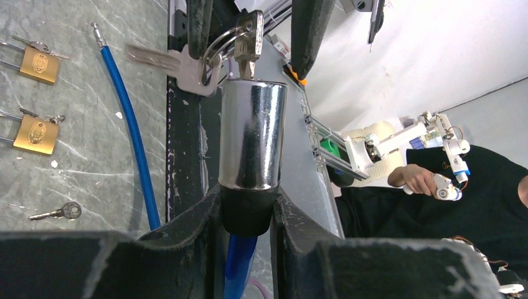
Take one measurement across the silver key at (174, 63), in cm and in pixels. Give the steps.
Real size ~ 16.4 cm
Edge pixels: (125, 48), (218, 78)
Size in the image = sqrt((218 - 125)**2 + (78 - 48)**2) = 98 px
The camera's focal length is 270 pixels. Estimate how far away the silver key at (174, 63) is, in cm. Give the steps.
Depth = focal length * real size / size in the image = 270 * 16.4 / 98 = 45.2 cm
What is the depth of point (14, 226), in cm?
24.3
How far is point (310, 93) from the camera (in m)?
1.587
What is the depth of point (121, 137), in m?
0.358
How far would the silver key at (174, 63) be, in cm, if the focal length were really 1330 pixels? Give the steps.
Depth = focal length * real size / size in the image = 1330 * 16.4 / 98 = 222.6 cm
